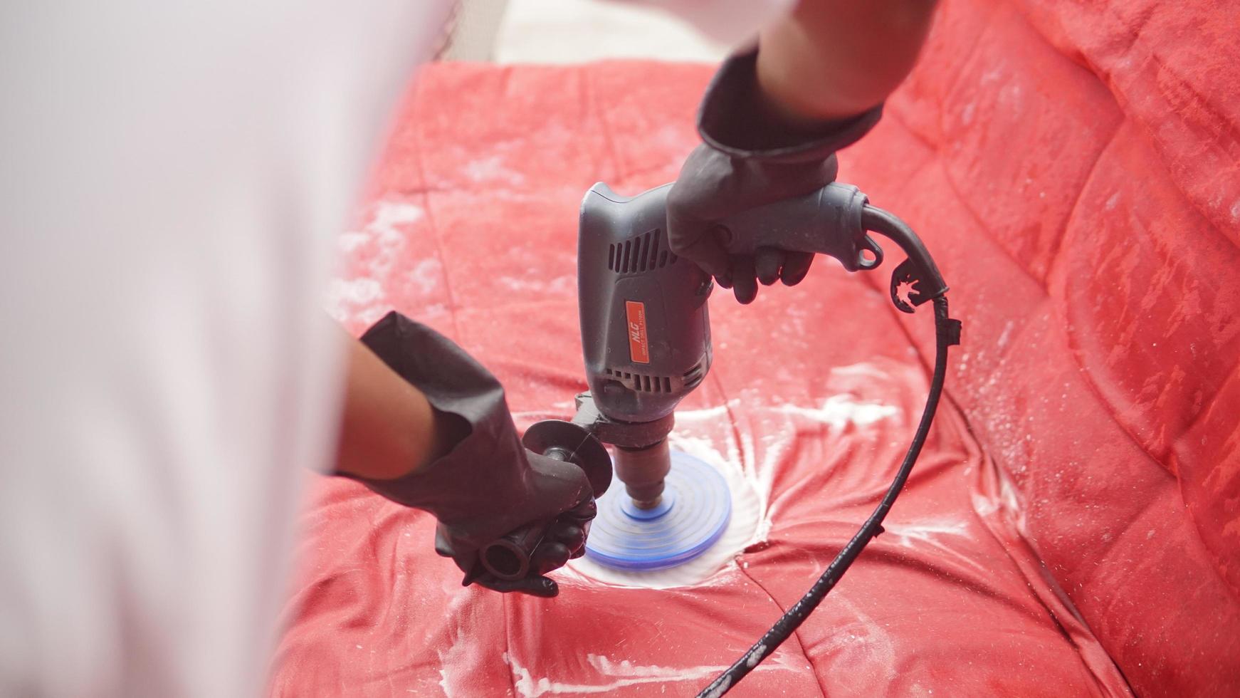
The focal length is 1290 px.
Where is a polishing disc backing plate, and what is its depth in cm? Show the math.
Location: (663, 522)
Edge pixels: (586, 555), (727, 488)
Size in pixels = √((727 - 586)² + (555 - 488)²) = 156 px
True size ≈ 12.6 cm
Depth = focal length · true size / size in pixels = 1290 · 12.6 / 156 = 104.2 cm
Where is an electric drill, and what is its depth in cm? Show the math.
Location: (675, 350)
Edge pixels: (496, 573), (835, 182)
Size in pixels = √((835 - 496)² + (573 - 182)²) = 517 px
True size ≈ 37.3 cm
Depth = focal length · true size / size in pixels = 1290 · 37.3 / 517 = 93.1 cm
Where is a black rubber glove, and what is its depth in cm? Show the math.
Location: (480, 464)
Edge pixels: (389, 315), (557, 592)
Size in pixels = √((557 - 389)² + (592 - 315)²) = 324 px
True size ≈ 20.2 cm
Depth = focal length · true size / size in pixels = 1290 · 20.2 / 324 = 80.4 cm
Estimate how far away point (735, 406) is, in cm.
118.0
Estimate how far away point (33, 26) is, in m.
0.513
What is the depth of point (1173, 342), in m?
0.938
